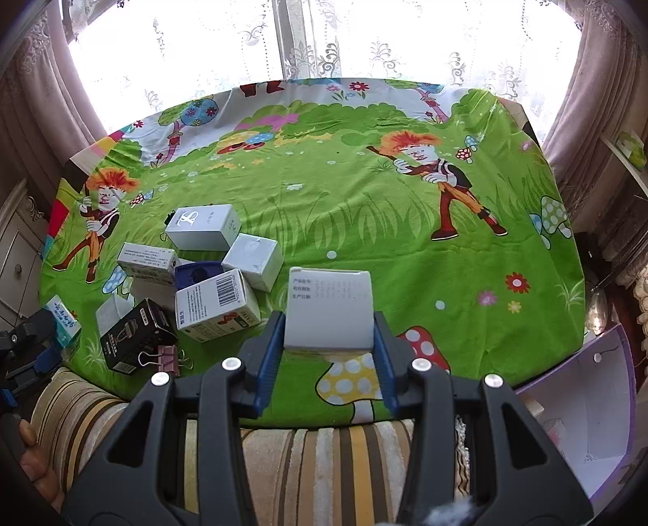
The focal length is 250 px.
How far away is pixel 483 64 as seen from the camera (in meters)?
0.45

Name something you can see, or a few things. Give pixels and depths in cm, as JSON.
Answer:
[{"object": "white logo box", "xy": [203, 227], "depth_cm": 24.9}, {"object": "striped cushion", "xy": [324, 457], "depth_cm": 11.9}, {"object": "green cartoon tablecloth", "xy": [365, 211], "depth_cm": 29.4}, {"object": "barcode box", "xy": [217, 306], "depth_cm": 18.8}, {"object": "pink binder clip", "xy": [166, 358], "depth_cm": 18.0}, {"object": "black box", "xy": [136, 338], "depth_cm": 17.0}]

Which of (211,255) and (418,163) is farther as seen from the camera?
(418,163)

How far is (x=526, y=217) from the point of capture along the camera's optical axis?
253 mm

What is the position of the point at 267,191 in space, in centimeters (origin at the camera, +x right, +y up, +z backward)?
(-8.2, 8.2, -32.9)

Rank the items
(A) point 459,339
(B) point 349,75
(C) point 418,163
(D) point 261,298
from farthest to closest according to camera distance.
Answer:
(B) point 349,75 > (C) point 418,163 > (D) point 261,298 > (A) point 459,339

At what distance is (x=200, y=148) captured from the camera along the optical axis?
1.456ft

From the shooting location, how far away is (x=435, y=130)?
41.2 centimetres

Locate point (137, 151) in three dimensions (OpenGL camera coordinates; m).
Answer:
(-0.446, 0.235, -0.423)

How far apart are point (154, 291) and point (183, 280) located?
0.175 ft

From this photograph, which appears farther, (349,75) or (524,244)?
(349,75)

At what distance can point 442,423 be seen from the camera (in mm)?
49

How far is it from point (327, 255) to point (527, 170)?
0.32m

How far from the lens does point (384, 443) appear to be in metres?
0.13

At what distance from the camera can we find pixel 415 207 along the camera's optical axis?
0.965ft

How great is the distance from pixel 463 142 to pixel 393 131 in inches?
5.20

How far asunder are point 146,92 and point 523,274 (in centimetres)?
91.8

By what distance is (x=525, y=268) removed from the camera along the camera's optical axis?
0.23m
